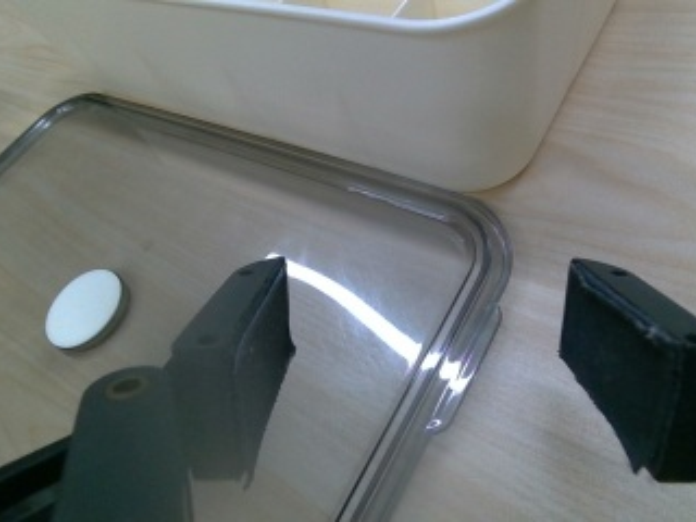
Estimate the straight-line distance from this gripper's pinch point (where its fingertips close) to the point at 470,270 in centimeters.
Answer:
5.5

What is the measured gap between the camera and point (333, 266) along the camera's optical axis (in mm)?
180

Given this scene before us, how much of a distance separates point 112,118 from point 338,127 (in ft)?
0.56

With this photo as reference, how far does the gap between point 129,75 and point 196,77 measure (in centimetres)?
6.4

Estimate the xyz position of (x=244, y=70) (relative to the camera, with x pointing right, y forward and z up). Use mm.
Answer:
(-38, 177, 70)

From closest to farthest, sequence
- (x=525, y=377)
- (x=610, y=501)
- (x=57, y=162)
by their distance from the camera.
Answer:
(x=610, y=501) → (x=525, y=377) → (x=57, y=162)

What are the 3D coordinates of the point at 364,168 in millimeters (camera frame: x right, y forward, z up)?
(7, 197, 38)

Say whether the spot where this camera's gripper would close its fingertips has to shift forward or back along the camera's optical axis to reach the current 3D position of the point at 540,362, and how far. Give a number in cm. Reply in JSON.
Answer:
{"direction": "forward", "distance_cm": 2.7}

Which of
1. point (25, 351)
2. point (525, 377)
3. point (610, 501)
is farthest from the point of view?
point (25, 351)

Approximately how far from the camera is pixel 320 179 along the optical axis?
205mm

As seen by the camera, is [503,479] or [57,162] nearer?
[503,479]

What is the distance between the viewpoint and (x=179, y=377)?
7.0 cm

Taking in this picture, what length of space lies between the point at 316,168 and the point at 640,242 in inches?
5.10

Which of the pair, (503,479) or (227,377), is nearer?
(227,377)

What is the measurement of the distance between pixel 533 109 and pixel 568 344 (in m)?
0.09

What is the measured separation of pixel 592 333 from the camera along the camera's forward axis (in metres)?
0.09

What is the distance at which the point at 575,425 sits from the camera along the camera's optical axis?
12.7cm

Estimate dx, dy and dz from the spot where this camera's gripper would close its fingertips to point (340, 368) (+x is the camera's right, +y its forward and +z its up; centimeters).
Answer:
(-2.0, 4.7, -2.9)

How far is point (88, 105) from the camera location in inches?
11.80

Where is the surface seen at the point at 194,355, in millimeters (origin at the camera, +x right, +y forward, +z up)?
(-22, 69, -13)

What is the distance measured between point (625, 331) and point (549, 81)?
0.345 feet

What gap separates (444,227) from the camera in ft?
0.57

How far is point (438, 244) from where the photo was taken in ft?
0.56

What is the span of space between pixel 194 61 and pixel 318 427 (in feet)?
0.49

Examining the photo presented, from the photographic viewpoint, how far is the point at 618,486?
0.383ft

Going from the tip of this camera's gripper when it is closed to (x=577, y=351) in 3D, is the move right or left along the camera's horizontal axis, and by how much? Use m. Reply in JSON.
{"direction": "right", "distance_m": 0.029}
